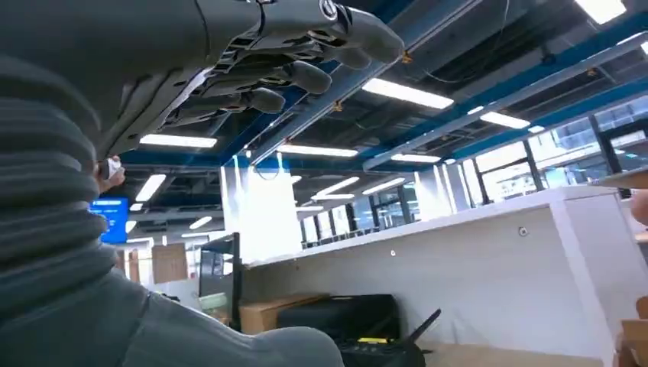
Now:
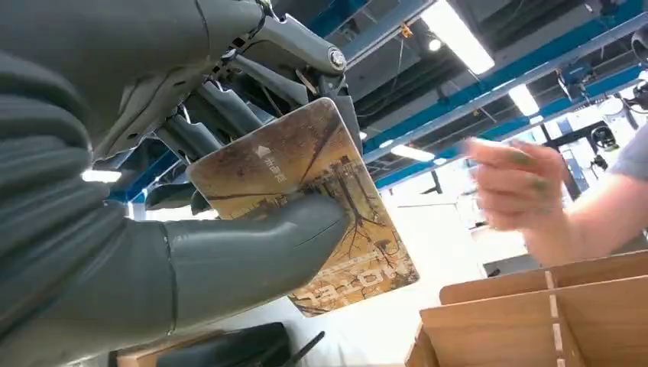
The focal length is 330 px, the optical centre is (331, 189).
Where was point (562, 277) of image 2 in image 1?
out of view
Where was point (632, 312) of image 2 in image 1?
out of view
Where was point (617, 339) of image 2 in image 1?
out of view
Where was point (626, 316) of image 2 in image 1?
out of view
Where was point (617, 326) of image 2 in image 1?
out of view
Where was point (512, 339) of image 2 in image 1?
out of view
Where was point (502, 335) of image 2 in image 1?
out of view
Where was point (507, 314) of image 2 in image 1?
out of view
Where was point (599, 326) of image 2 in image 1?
out of view
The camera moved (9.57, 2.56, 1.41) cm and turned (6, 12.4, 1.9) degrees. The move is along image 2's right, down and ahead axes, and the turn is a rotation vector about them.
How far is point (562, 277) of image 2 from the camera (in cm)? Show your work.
Same point in image 1: out of view, so can't triangulate
Depth ≈ 24.4 cm
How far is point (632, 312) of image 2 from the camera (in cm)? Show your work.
Same point in image 1: out of view, so can't triangulate
Depth ≈ 19.7 cm
